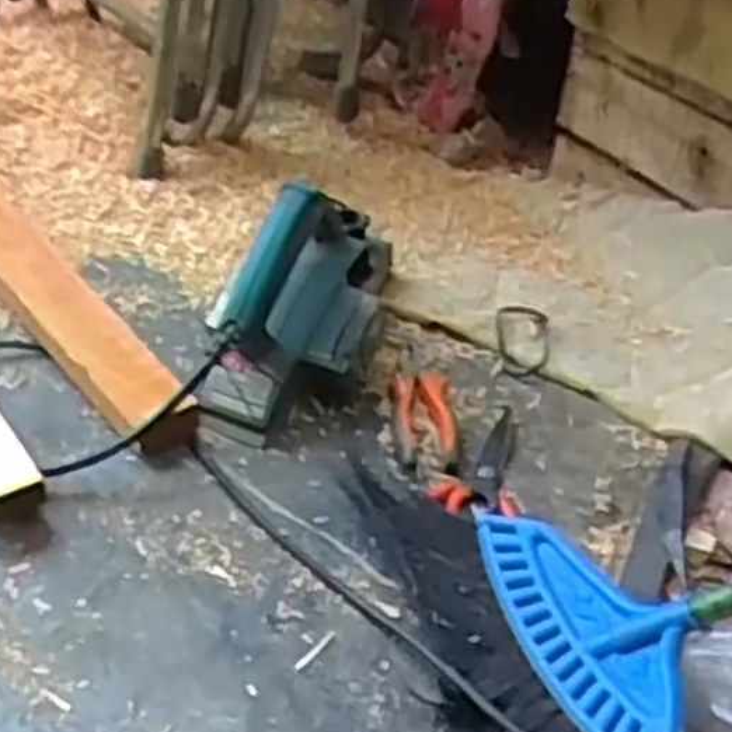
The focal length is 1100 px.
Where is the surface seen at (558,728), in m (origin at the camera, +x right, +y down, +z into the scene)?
(0.119, 0.223, 0.670)

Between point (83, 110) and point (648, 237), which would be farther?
point (83, 110)

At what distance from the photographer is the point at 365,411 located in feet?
3.076

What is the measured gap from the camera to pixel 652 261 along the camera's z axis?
1.030 m

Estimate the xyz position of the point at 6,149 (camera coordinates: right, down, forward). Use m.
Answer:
(-0.386, -0.231, 1.192)

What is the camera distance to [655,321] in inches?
38.95

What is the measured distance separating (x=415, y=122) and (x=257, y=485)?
0.569m

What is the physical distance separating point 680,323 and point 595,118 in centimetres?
22.9

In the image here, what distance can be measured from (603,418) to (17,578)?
485 mm

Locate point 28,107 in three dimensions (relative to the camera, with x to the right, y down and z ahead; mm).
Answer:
(-372, -284, 1230)

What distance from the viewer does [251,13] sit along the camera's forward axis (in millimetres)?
1159

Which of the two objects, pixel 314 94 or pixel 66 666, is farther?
pixel 314 94

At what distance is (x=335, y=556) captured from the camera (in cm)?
81.3

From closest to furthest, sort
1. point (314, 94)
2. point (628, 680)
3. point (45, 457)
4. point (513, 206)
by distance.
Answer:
point (628, 680)
point (45, 457)
point (513, 206)
point (314, 94)

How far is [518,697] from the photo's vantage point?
69.4 centimetres

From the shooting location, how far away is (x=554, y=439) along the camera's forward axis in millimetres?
920

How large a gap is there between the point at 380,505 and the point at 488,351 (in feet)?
0.720

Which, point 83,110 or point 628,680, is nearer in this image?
point 628,680

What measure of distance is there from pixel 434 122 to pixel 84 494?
62.9cm

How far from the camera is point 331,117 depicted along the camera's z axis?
1270mm

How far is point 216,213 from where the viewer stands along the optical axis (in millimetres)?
1115

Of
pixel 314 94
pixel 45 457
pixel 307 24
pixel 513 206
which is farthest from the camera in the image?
pixel 307 24

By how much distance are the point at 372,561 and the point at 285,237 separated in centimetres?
27.3
